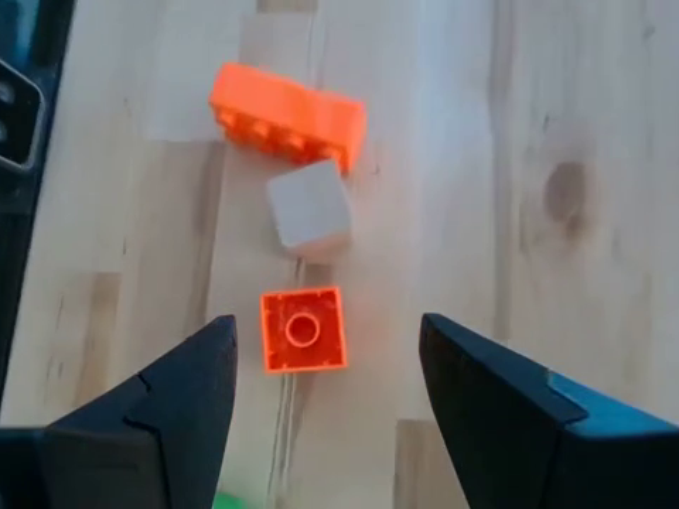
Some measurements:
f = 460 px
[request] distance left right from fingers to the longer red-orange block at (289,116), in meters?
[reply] left by 0.011 m
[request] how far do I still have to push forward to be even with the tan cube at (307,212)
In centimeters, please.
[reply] about 8.0 cm
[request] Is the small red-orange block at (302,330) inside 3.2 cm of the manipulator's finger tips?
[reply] no
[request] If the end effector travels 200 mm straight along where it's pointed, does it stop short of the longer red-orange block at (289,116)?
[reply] no
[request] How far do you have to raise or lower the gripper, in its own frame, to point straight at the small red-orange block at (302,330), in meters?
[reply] down by 0.036 m
